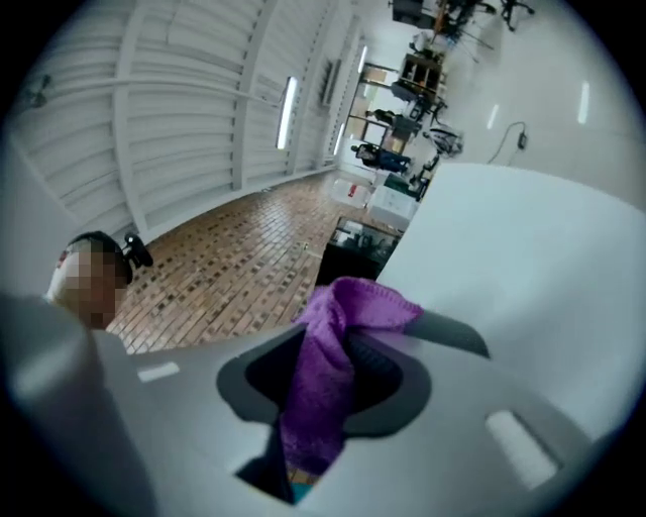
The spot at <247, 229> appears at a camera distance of 133cm.
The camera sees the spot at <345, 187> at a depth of 158cm.
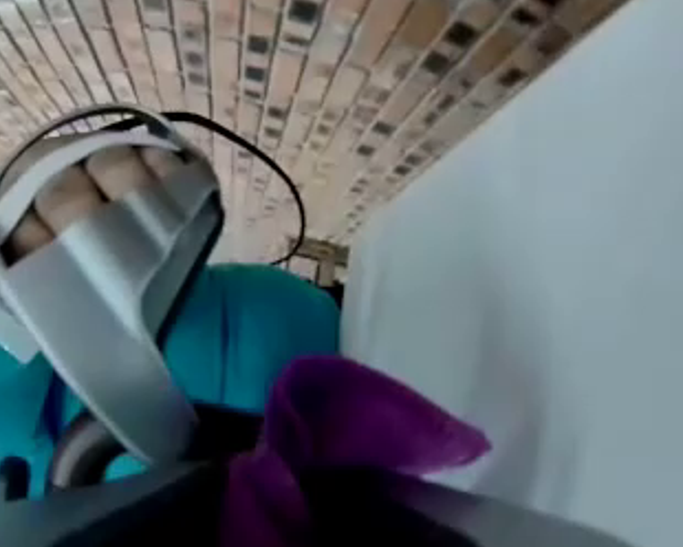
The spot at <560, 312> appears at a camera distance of 15cm.
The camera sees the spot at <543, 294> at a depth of 16cm.
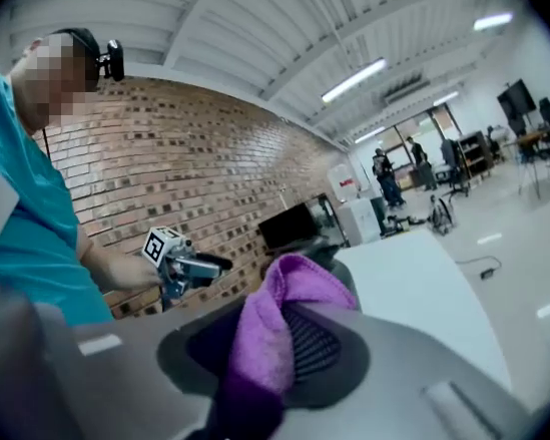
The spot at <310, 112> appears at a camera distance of 301cm.
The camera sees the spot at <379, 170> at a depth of 339cm.
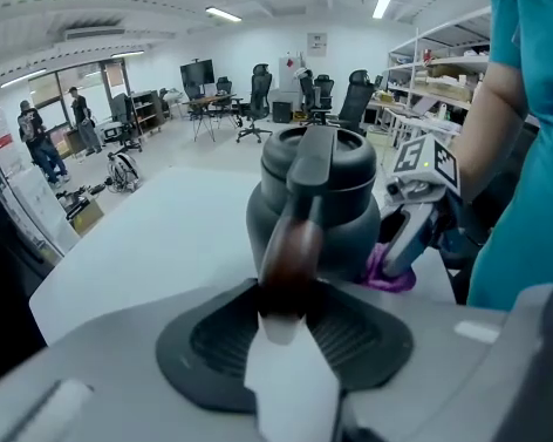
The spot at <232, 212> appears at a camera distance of 40cm.
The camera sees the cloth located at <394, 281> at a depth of 18cm.
